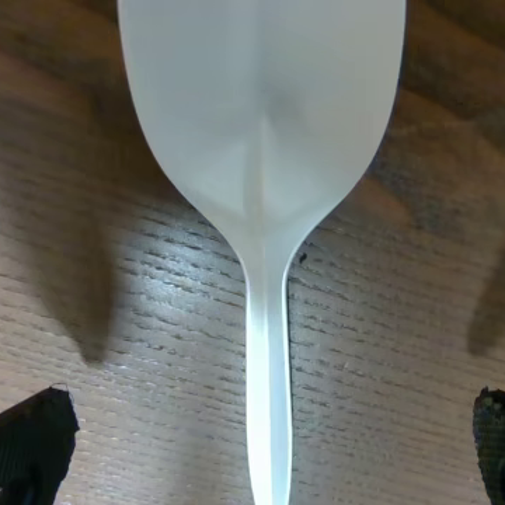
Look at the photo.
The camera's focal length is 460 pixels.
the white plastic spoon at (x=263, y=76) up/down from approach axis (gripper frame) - up: 6.6 cm
